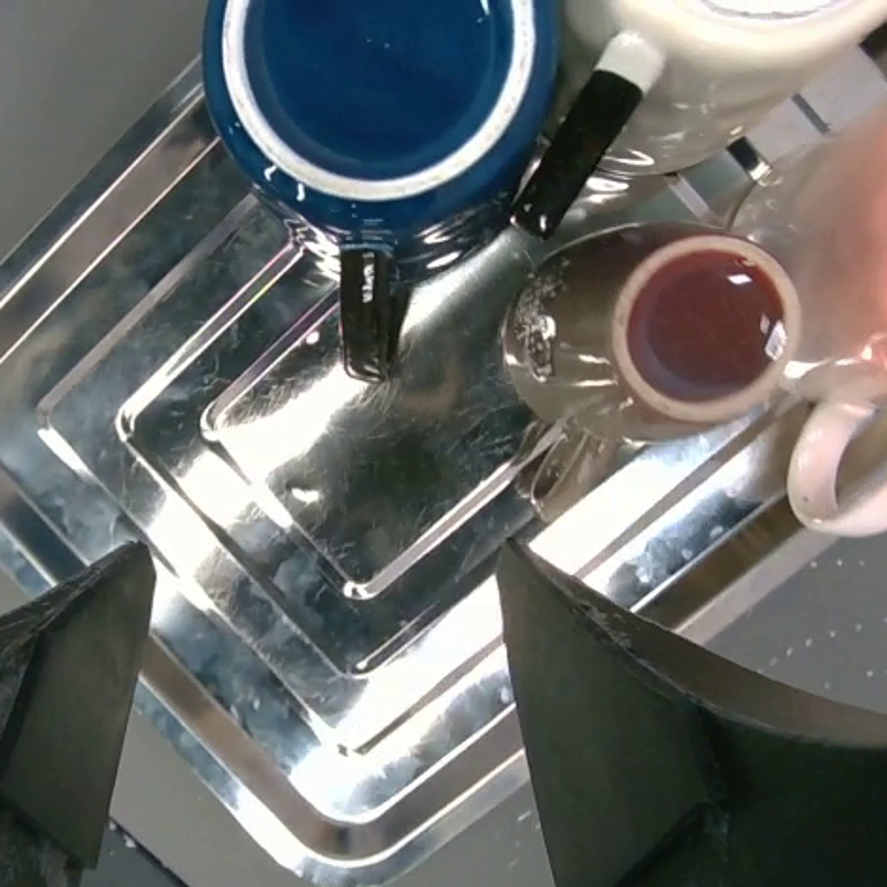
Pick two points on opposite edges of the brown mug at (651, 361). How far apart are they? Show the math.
Physical size ≈ 5.2 cm
Endpoints: (651, 224), (651, 441)
Size in pixels = 441 - 224 = 217 px
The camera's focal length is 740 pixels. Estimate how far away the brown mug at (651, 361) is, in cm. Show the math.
Depth = focal length * physical size / size in pixels = 740 * 5.2 / 217 = 17.7 cm
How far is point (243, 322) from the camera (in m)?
0.260
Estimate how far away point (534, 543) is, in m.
0.261
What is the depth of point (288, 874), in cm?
28.7
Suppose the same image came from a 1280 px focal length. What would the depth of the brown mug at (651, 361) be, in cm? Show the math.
Depth = focal length * physical size / size in pixels = 1280 * 5.2 / 217 = 30.7 cm
